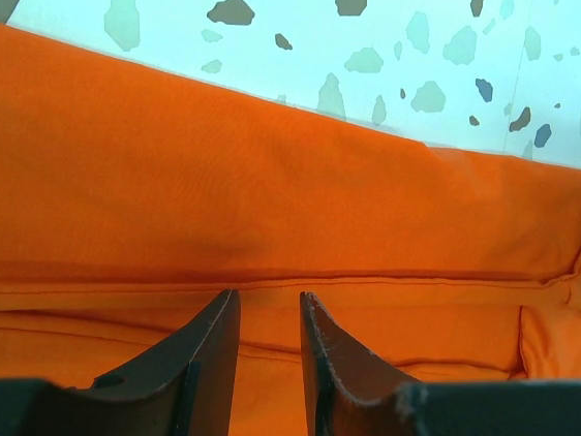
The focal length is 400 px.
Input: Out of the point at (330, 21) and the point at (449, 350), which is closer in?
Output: The point at (330, 21)
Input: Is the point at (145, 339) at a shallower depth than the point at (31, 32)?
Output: No
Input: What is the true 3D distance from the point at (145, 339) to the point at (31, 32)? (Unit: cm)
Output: Roughly 12.2 cm
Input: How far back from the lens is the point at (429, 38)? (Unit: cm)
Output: Roughly 20.2 cm
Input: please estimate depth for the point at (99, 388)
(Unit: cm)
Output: Roughly 6.3 cm
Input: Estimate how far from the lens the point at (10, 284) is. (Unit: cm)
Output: Roughly 14.5 cm
